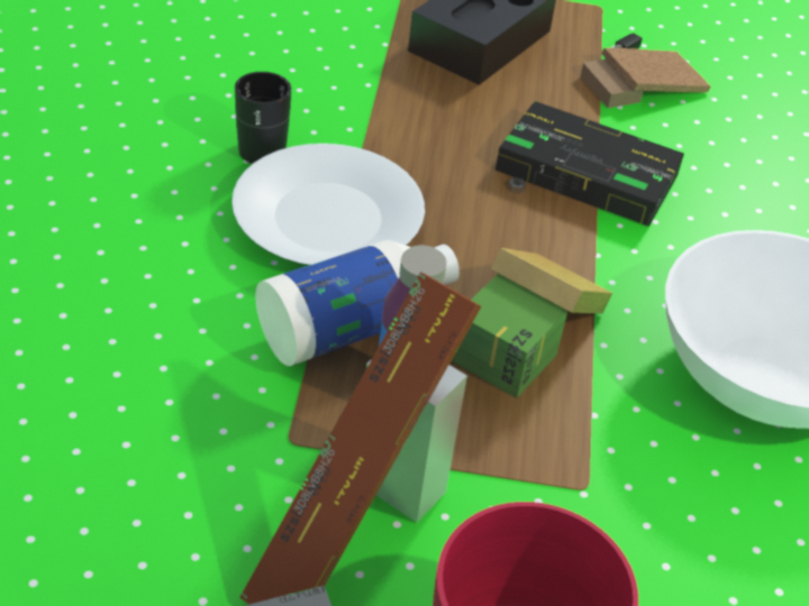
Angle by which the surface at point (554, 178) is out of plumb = 0 deg
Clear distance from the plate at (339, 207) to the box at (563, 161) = 87 mm
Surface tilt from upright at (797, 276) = 30 deg
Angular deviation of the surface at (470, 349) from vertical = 0 deg
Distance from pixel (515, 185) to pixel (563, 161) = 47 mm
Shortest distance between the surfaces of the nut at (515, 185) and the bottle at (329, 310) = 141 mm
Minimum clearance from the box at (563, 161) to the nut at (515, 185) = 6 mm
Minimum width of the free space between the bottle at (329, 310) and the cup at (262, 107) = 170 mm
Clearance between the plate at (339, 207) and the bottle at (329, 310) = 9 mm
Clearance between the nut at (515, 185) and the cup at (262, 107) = 195 mm
